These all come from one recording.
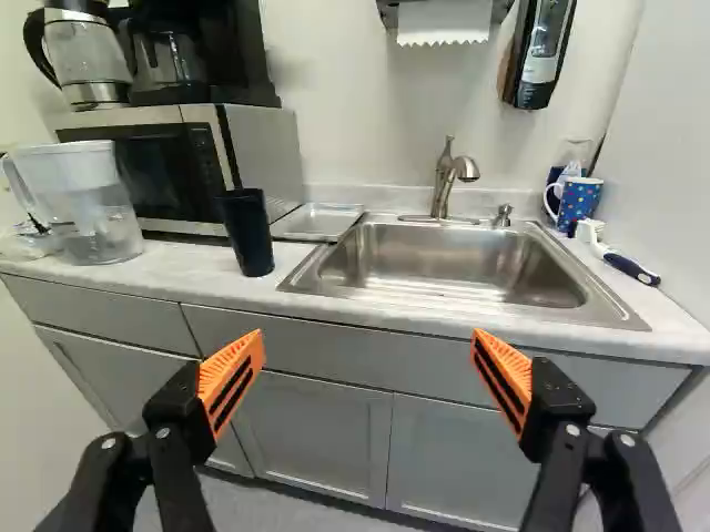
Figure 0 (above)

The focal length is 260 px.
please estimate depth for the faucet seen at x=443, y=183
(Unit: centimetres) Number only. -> 78.7
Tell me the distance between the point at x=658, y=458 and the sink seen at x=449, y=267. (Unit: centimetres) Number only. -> 59.8
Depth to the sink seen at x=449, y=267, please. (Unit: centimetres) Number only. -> 86.1
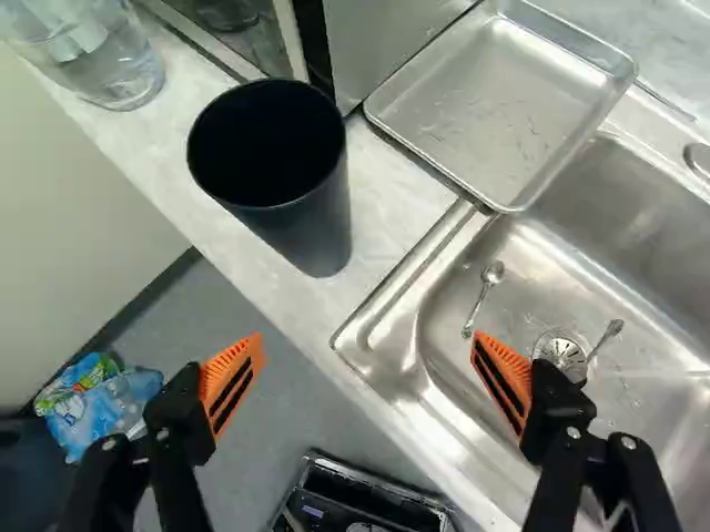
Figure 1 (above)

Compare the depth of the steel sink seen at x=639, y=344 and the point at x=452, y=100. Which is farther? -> steel sink seen at x=639, y=344
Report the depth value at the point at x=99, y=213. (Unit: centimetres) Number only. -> 79.7
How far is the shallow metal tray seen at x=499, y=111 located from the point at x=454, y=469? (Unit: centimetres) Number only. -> 42.9
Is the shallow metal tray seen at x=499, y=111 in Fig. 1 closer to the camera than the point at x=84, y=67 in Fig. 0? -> yes
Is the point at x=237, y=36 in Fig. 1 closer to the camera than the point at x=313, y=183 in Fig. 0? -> yes
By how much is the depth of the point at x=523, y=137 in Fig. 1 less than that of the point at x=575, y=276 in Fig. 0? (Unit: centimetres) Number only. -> 20.0
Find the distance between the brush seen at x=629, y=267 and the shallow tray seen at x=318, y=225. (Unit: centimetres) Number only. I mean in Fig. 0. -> 76.2
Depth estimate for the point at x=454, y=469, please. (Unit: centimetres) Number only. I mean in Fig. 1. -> 24.9
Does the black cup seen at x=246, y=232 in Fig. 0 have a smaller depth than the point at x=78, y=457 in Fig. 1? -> yes
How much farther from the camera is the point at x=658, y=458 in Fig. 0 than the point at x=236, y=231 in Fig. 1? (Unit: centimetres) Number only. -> 11.9
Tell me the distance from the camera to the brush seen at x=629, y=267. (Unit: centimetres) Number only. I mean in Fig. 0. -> 52.9
